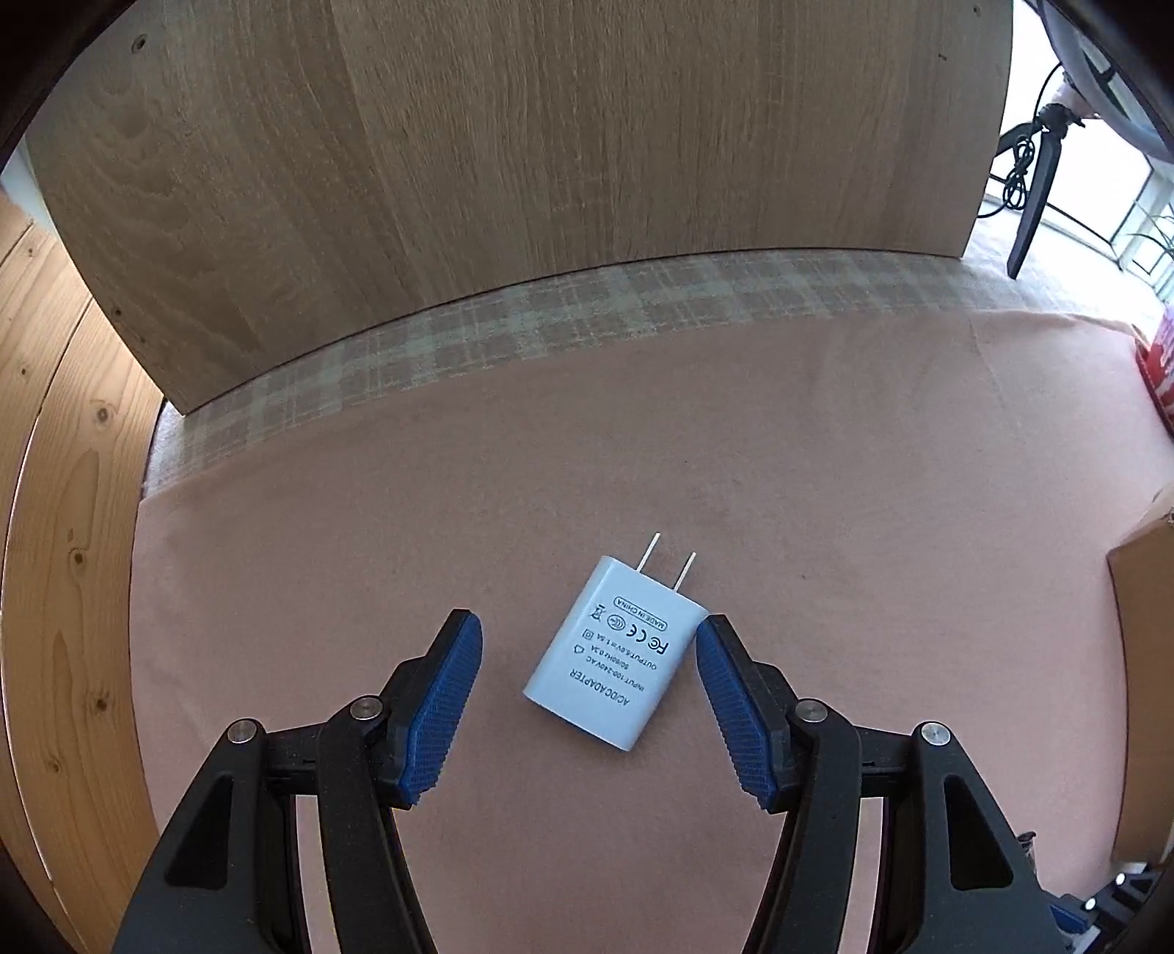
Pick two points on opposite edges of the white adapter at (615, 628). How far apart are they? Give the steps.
Actual size: about 3.3 cm
Endpoints: (574, 605), (679, 664)
Size in pixels = sqrt((679 - 574)^2 + (664 - 605)^2) = 120 px
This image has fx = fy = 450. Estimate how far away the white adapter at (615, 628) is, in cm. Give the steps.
Distance from the camera = focal length * actual size / size in pixels = 450 * 3.3 / 120 = 12.4 cm
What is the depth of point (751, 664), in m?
0.086
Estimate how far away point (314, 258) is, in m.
0.152
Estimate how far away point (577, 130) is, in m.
0.135
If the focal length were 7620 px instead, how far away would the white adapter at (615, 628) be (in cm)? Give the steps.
Distance from the camera = focal length * actual size / size in pixels = 7620 * 3.3 / 120 = 209.6 cm
